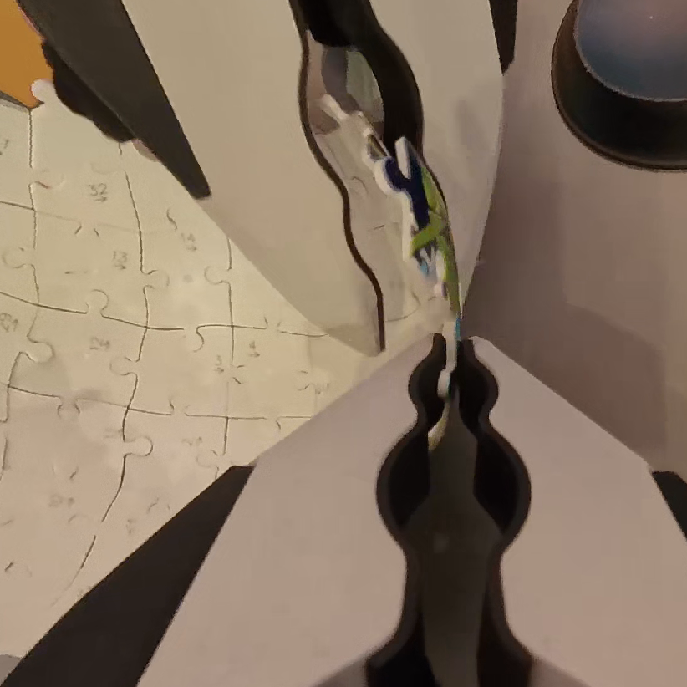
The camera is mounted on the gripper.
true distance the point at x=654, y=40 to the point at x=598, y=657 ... 16.0 centimeters
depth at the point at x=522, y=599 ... 7.1 centimeters
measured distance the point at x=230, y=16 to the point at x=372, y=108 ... 6.0 centimeters
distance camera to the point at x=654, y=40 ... 16.8 centimeters
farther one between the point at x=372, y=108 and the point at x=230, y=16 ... The point at x=372, y=108
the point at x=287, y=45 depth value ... 12.9 centimeters
